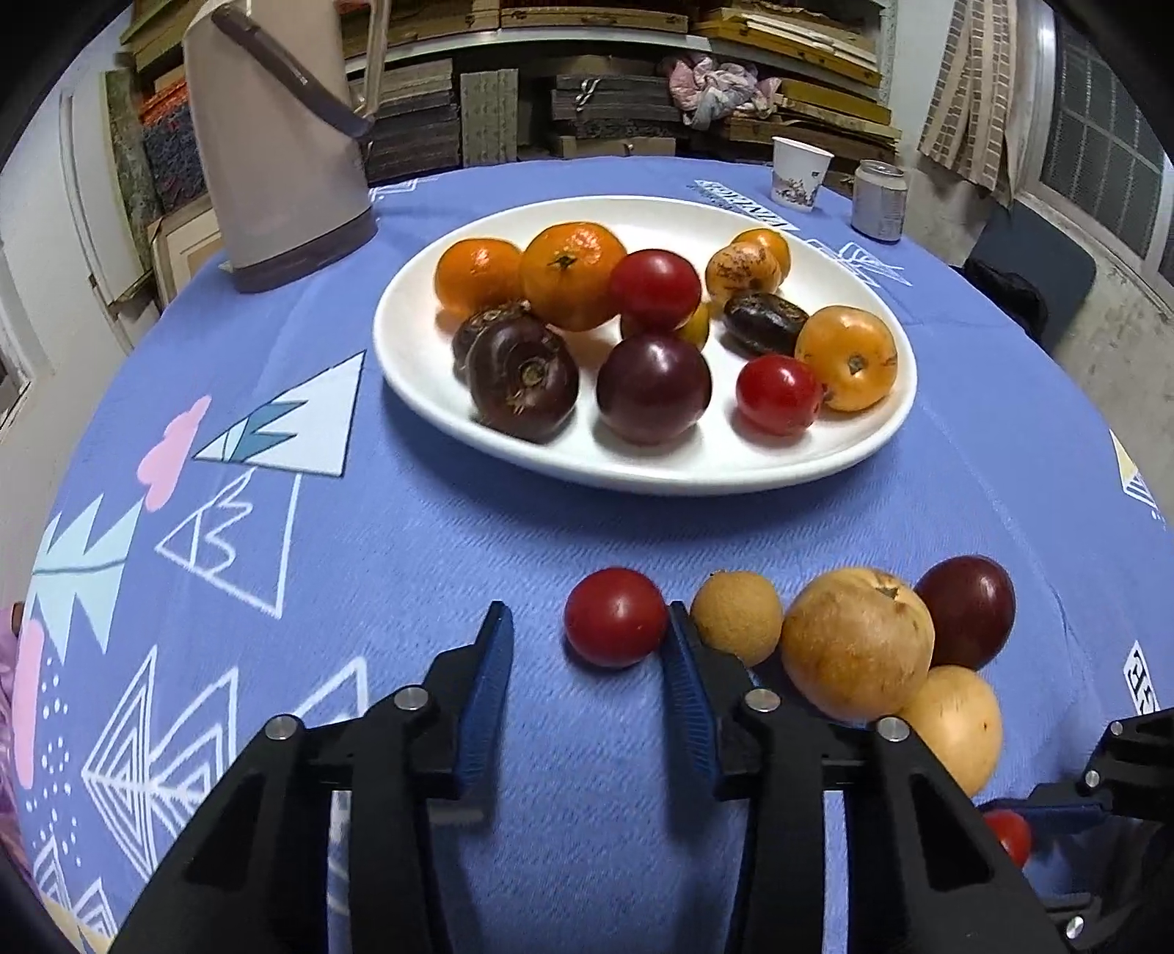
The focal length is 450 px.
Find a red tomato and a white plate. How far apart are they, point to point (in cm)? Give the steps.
Red tomato: at (617, 614), depth ≈ 10.8 cm
White plate: at (405, 306), depth ≈ 19.0 cm
Difference in the image plane ≈ 15.4 cm
Depth difference = 19.0 - 10.8 = 8.2 cm
Straight-line distance = √(difference in the image plane² + depth difference²) = √(15.4² + 8.2²) = 17.4 cm
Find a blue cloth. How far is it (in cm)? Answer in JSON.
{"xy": [238, 597], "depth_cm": 12.8}
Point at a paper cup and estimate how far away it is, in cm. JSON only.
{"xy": [800, 166], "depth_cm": 36.1}
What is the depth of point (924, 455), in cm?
17.4
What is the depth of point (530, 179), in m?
0.425
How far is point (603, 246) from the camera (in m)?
0.148
